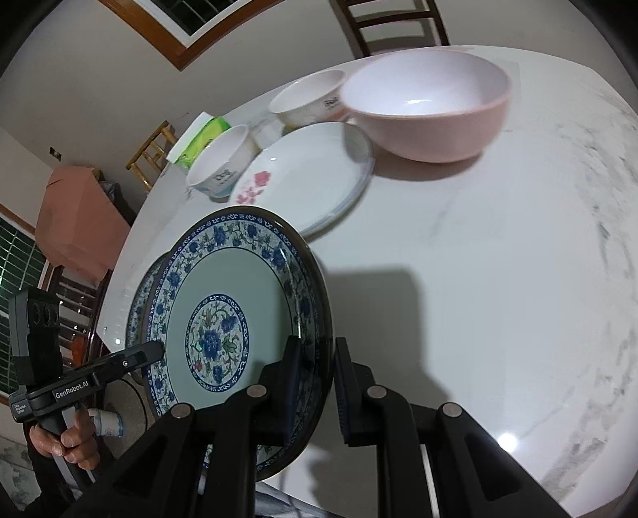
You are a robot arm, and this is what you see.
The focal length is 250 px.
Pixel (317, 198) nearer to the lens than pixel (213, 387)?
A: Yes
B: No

B

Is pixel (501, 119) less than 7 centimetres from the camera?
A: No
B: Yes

A

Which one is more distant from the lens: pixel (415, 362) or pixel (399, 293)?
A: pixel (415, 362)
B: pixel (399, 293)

B

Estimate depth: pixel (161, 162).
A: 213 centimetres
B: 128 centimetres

B

